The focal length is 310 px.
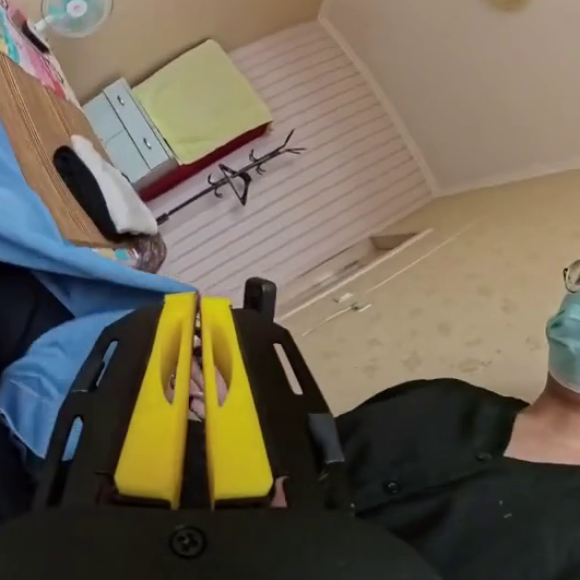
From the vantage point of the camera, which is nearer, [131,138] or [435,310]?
[435,310]

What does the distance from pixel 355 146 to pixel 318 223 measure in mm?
1156

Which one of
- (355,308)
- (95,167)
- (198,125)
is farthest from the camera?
(198,125)

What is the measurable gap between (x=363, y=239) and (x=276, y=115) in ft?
6.258

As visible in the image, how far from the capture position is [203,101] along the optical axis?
9.743 feet

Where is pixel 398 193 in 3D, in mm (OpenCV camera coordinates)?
(1506, -1275, 4046)

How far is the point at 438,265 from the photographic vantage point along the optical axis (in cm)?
205.2

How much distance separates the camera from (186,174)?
3326 mm

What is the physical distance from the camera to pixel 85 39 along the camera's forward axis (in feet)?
5.832

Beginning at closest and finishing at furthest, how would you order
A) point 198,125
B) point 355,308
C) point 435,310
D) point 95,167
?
point 95,167, point 435,310, point 355,308, point 198,125

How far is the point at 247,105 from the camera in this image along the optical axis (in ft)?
10.122

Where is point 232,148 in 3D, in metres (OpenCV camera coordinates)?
(-0.597, -1.645, 3.310)

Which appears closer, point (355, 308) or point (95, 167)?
point (95, 167)

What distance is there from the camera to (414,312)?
1.664 meters

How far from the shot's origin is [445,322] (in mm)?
1405

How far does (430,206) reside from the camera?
3.802m

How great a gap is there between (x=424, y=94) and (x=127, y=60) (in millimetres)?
3388

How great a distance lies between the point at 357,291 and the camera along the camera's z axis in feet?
8.100

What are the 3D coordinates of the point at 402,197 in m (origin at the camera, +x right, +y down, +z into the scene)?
(1.573, -1.238, 4.067)

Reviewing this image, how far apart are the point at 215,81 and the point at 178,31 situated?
2.338 feet

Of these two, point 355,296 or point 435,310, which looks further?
point 355,296

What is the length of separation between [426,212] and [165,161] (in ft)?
10.069

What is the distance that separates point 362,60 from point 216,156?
100.72 inches
